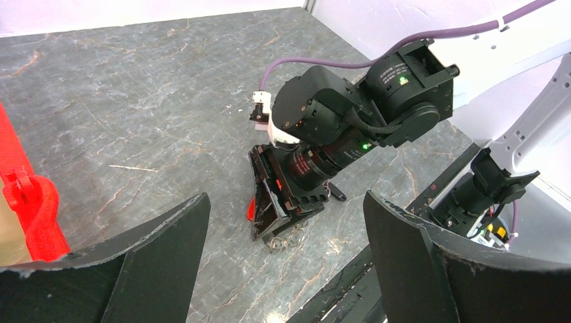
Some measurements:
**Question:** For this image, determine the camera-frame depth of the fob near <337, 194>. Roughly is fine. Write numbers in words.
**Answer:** fifty-two centimetres

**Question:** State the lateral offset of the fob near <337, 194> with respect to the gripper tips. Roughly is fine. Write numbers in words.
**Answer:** nine centimetres right

